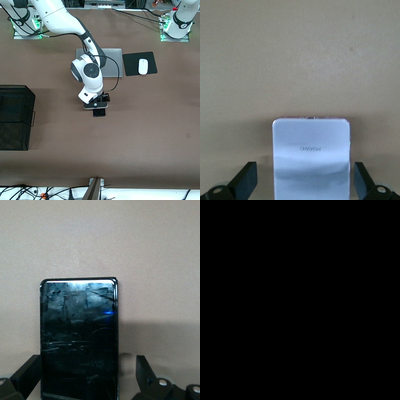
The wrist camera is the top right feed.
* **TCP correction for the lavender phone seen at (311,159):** Right 1 centimeter / up 1 centimeter.
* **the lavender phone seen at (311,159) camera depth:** 16 centimeters.
